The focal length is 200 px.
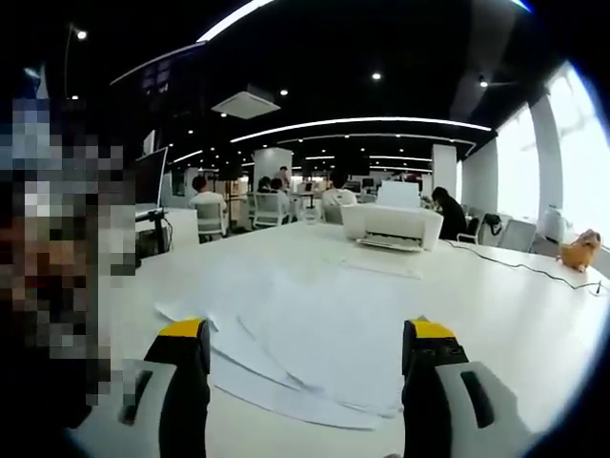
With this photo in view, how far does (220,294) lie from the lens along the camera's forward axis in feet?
1.161

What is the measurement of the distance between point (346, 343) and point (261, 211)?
10.083ft

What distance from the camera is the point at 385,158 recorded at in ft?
17.455

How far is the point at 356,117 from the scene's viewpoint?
366.8cm

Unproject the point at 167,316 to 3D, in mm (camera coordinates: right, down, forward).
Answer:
(-216, 132, 239)

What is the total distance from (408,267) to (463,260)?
0.272 meters

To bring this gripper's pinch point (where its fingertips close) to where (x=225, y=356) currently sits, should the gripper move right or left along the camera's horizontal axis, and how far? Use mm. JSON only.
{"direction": "left", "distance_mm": 112}

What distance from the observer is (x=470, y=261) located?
53.5 centimetres

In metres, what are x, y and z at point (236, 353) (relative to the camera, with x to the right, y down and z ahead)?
(-0.086, 0.152, 0.207)

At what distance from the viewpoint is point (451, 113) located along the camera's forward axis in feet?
8.596

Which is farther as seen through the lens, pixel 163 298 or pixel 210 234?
pixel 210 234

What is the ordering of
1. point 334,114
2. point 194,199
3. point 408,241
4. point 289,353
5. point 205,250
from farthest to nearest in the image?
point 334,114, point 194,199, point 408,241, point 205,250, point 289,353

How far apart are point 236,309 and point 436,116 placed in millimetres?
4621

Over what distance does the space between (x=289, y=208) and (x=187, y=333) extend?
3248 millimetres

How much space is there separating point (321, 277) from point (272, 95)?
135.95 inches

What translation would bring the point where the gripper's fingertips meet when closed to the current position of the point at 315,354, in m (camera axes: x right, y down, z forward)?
(0.001, 0.100, 0.093)

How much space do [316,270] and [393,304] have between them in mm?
222

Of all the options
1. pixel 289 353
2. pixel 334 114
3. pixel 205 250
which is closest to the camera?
pixel 289 353

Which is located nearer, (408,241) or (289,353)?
(289,353)

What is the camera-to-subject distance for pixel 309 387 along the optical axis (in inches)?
6.56

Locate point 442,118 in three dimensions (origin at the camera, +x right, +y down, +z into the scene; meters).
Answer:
(2.804, -2.312, 2.905)

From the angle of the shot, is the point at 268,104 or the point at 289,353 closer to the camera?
the point at 289,353

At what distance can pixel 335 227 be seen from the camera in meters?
1.090

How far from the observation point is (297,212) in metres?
3.572

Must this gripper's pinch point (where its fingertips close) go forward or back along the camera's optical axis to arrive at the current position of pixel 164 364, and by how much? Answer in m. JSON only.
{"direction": "back", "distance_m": 0.075}

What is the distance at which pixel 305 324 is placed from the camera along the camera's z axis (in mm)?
284

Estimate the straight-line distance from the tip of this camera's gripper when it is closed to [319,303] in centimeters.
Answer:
23.0
